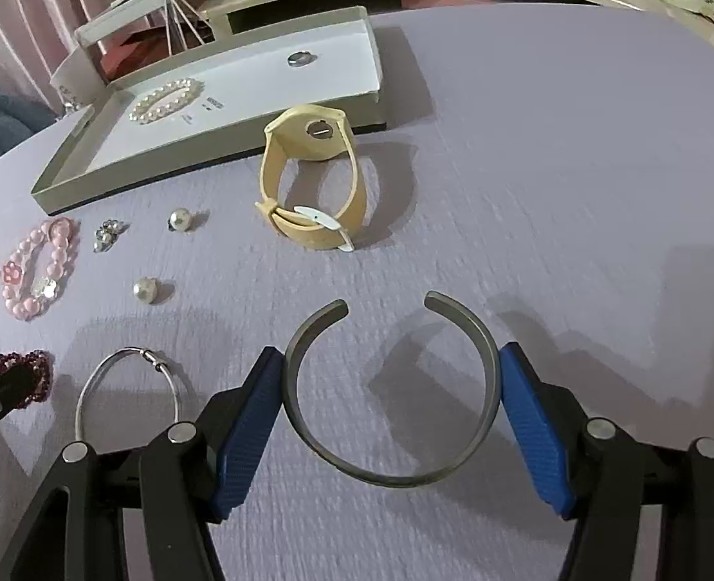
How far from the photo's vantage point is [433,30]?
12.22 inches

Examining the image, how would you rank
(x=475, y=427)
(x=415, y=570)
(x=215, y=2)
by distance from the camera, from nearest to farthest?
(x=415, y=570), (x=475, y=427), (x=215, y=2)

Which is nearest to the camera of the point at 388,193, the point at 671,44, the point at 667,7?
the point at 388,193

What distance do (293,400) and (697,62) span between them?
18.27 inches

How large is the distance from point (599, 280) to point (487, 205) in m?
0.066

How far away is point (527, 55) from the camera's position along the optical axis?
0.263 m

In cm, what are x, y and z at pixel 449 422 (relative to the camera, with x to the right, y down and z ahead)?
(3.2, 4.7, 13.3)

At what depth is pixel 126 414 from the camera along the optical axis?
155 mm

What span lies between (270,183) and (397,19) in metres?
0.276

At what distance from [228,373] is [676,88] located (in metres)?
0.379

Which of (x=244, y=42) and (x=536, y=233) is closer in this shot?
(x=536, y=233)

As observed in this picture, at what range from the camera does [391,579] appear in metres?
0.107

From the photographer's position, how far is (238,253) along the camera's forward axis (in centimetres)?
19.4

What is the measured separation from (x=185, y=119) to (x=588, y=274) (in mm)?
312

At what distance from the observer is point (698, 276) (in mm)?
137

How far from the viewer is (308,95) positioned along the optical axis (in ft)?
0.884

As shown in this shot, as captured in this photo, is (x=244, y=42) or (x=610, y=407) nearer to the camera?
(x=610, y=407)

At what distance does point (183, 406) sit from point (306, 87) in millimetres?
241

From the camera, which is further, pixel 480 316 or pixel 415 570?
pixel 480 316

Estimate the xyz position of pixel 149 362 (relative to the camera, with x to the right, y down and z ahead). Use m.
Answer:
(-0.098, 0.036, 0.168)

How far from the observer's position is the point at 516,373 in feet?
0.310

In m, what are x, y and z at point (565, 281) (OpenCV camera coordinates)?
(0.089, -0.003, 0.153)

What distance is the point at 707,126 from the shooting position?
0.619 ft
